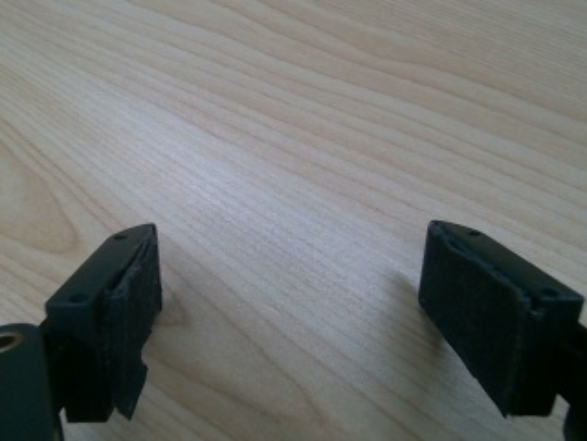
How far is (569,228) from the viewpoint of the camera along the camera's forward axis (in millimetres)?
123

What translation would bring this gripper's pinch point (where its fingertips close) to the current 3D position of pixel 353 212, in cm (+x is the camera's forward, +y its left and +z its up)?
(0.8, -1.9, 0.9)

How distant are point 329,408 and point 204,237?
5.5 cm

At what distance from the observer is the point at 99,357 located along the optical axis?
6.0cm

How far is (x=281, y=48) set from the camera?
0.16 metres

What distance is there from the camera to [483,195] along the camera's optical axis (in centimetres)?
12.7

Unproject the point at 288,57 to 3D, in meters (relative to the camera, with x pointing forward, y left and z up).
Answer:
(0.154, 0.002, 0.063)

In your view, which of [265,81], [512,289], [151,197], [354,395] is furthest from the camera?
[265,81]

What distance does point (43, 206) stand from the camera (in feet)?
0.37

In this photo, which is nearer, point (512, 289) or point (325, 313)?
point (512, 289)

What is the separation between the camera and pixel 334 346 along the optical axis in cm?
10.1

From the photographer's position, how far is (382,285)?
0.361ft

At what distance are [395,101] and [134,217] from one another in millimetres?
97

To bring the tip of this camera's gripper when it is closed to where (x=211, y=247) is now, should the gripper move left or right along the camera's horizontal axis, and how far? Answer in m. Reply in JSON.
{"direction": "left", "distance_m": 0.022}

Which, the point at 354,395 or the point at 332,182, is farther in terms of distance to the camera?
the point at 332,182

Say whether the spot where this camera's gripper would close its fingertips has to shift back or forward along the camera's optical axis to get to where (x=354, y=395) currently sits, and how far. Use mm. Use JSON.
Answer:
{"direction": "back", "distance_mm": 18}

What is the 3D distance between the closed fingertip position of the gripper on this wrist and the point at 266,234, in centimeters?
0.7

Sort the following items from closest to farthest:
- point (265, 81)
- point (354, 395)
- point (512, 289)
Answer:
point (512, 289) → point (354, 395) → point (265, 81)

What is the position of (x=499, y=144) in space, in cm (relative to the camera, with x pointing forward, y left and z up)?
(13.8, -6.8, 2.5)

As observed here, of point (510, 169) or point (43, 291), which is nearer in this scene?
point (43, 291)

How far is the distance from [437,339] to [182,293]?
6.7 centimetres

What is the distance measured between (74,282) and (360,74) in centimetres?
12.5

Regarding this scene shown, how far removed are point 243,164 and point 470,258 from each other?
74 millimetres

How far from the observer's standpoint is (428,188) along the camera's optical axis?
0.416 ft

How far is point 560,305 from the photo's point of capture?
2.51 inches

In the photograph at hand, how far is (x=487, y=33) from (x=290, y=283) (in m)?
0.14

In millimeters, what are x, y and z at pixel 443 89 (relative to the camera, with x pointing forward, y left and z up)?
(150, -54, 48)
